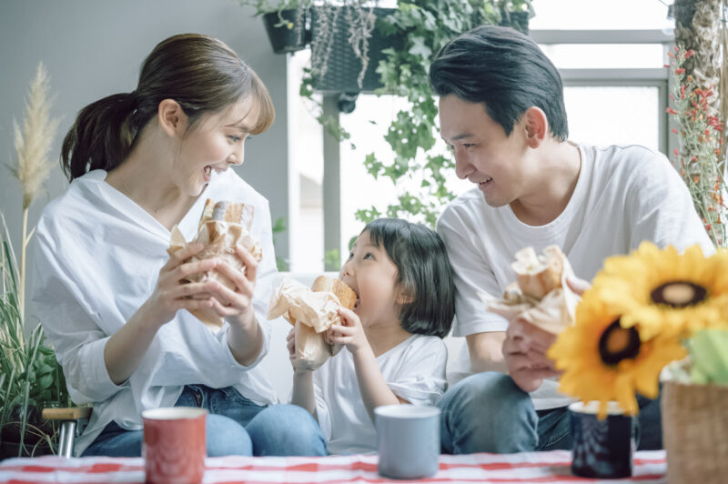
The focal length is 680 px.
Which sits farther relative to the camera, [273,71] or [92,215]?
[273,71]

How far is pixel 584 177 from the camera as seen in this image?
5.37ft

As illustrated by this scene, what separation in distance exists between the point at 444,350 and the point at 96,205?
934 mm

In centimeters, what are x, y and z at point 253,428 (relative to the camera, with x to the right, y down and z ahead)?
(-23, 38, 139)

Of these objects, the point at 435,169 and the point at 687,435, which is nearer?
the point at 687,435

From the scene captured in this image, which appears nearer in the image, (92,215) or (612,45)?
(92,215)

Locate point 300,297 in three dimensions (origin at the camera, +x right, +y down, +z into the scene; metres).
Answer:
(-0.13, 0.12, 1.41)

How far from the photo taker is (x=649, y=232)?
1.50m

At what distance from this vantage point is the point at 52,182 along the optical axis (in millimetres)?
2932

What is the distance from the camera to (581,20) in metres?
3.03

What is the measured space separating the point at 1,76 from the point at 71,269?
72.4 inches

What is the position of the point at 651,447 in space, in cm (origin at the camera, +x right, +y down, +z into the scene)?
(58, 41, 137)

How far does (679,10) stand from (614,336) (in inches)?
77.2

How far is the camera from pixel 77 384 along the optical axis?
1.46 m

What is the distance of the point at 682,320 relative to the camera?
79 centimetres

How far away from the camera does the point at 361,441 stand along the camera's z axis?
165 centimetres

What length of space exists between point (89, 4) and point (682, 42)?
2.33 meters

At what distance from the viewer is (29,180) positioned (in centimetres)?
250

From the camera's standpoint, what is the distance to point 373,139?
3.00 metres

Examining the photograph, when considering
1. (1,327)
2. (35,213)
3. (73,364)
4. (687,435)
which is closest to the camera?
(687,435)

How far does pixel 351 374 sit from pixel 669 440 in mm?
997

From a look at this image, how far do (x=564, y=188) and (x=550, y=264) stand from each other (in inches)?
31.0

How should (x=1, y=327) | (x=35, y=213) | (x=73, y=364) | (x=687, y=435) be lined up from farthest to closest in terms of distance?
(x=35, y=213)
(x=1, y=327)
(x=73, y=364)
(x=687, y=435)
